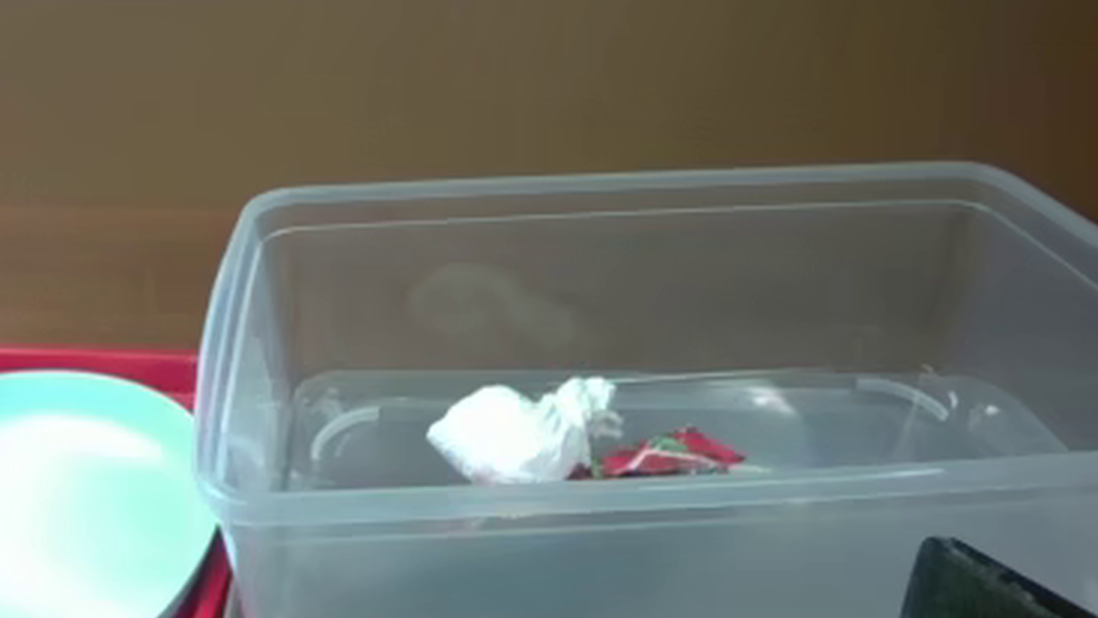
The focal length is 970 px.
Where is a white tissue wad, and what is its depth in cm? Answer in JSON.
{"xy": [511, 440], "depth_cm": 36.0}
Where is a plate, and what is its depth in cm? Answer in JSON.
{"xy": [34, 464], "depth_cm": 38.6}
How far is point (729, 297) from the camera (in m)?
0.415
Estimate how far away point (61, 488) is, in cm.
37.5
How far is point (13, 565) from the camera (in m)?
0.339
